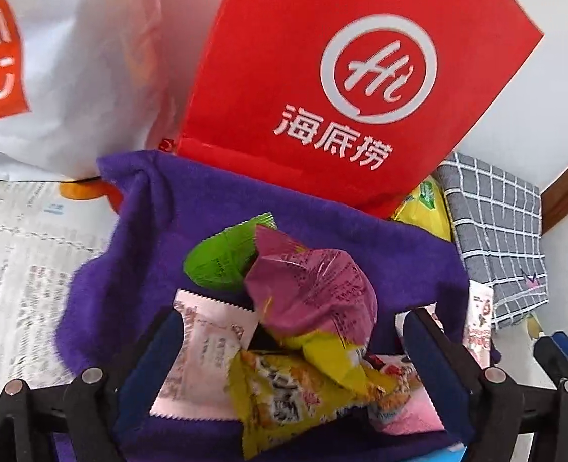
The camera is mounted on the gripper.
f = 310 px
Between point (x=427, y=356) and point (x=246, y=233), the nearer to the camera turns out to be point (x=427, y=356).
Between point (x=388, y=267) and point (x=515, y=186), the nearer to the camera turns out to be point (x=388, y=267).
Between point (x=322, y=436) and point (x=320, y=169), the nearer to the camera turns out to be point (x=322, y=436).
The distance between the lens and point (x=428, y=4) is 14 centimeters.
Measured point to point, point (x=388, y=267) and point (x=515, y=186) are 33 centimeters apart.
